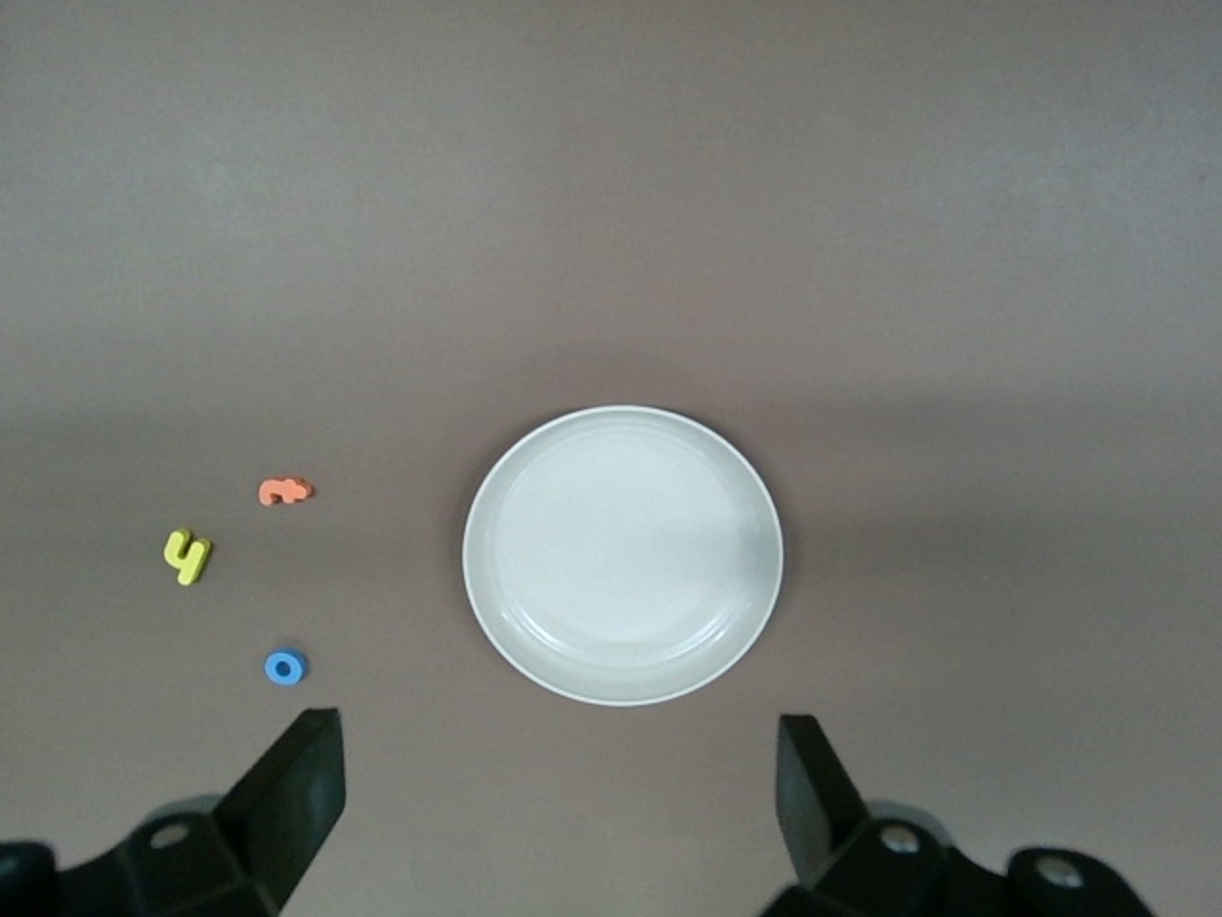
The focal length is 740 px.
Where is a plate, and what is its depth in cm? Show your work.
Position in the image: (625, 554)
Endpoints: (463, 556), (781, 556)
Apparent span = 781 − 463 = 318 px
Physical span ≈ 19.9 cm
Distance from the camera = focal length × physical span / apparent span = 740 × 19.9 / 318 = 46.3 cm
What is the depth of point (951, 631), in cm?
49.2
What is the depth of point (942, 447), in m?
0.46
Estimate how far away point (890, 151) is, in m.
0.42
